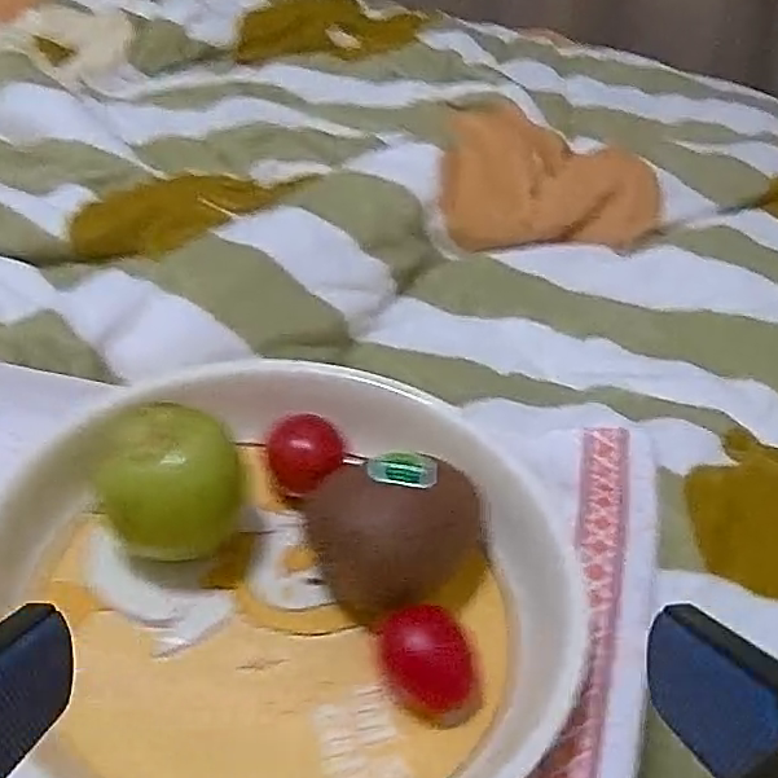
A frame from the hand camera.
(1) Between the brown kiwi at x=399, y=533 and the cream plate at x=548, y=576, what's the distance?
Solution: 5.4 centimeters.
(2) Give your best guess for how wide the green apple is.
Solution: 5.1 centimeters.
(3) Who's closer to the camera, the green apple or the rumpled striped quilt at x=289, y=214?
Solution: The green apple.
